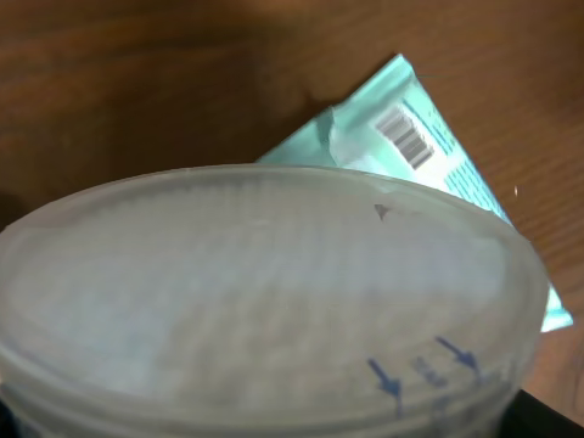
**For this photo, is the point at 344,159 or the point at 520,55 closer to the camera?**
The point at 344,159 is nearer the lens.

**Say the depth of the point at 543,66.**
About 19 centimeters from the camera.

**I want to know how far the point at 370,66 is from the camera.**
It's roughly 17 centimeters from the lens.

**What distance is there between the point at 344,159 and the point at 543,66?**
Roughly 11 centimeters in a straight line.

